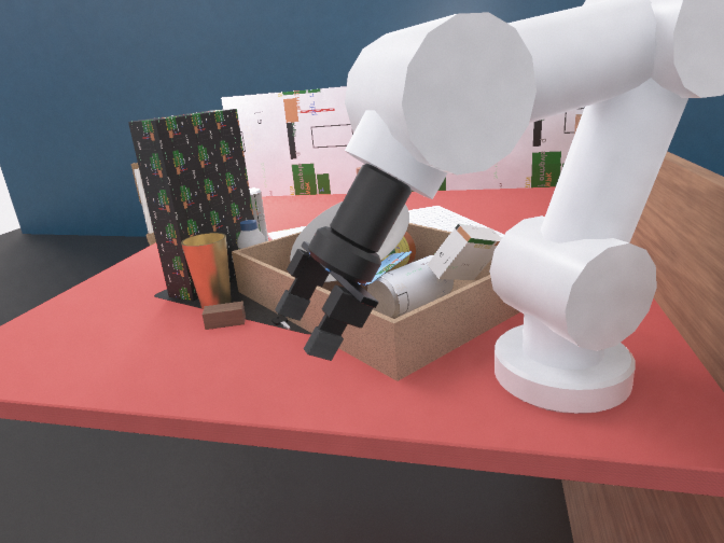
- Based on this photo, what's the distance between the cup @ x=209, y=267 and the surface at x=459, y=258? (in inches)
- They're about 15.0 in apart.
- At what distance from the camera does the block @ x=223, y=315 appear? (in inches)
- About 29.1 in.
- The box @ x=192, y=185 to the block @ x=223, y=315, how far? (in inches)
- Close to 9.3 in.
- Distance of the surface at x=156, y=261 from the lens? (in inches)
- Maybe 42.3 in.
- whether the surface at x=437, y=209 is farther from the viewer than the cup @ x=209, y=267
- yes
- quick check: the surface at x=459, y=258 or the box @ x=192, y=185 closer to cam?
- The surface at x=459, y=258, it seems.
